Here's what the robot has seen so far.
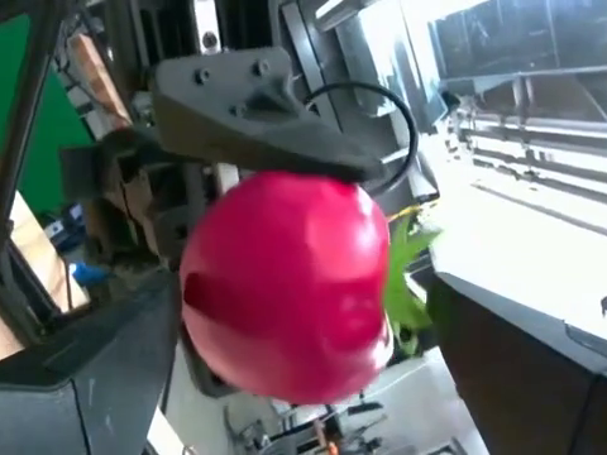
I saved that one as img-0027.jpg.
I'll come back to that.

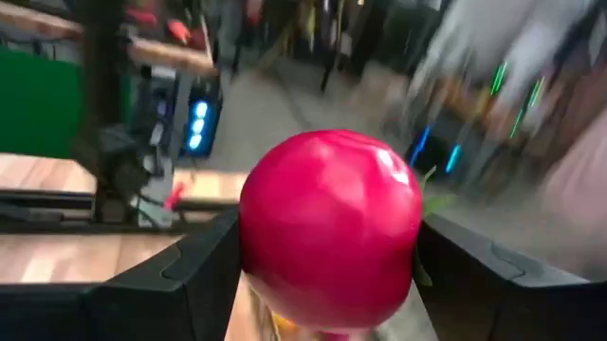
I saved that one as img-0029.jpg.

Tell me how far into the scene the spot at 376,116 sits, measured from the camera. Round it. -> Estimated at 177 inches.
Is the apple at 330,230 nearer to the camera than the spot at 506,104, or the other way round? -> The apple at 330,230.
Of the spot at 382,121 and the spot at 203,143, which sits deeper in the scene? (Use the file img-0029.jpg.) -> The spot at 382,121 lies farther out.
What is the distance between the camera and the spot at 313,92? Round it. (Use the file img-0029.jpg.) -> I'd say 182 inches.
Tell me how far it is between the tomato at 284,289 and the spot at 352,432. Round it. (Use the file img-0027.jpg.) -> Straight line: 187 inches.
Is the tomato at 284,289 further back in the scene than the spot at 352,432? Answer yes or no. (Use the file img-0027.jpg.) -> No.
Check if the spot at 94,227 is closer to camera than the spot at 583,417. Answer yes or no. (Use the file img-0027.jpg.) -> No.
